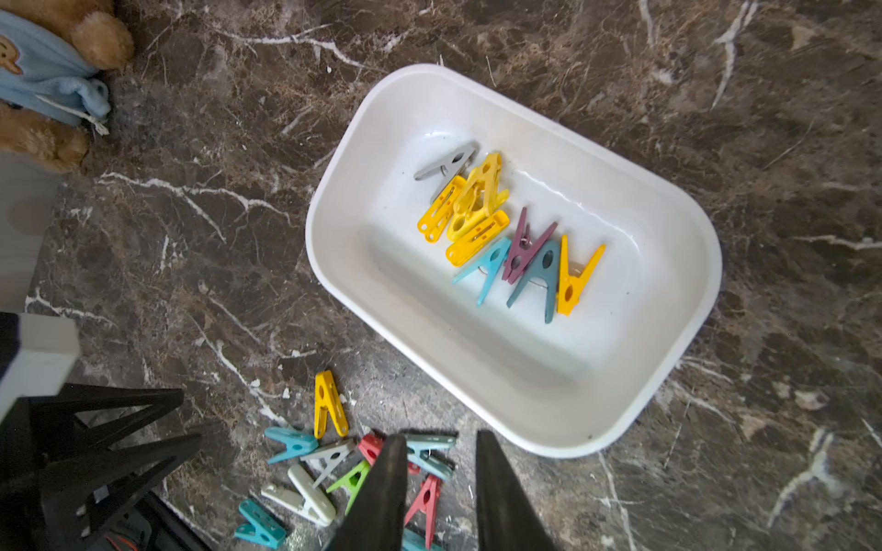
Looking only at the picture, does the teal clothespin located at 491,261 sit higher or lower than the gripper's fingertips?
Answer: higher
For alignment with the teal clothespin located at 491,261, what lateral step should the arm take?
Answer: right by 39 mm
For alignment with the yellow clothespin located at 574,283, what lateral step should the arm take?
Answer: right by 96 mm
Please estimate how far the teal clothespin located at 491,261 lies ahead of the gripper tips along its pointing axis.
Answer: 158 mm
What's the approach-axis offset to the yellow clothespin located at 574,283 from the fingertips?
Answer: 136 mm
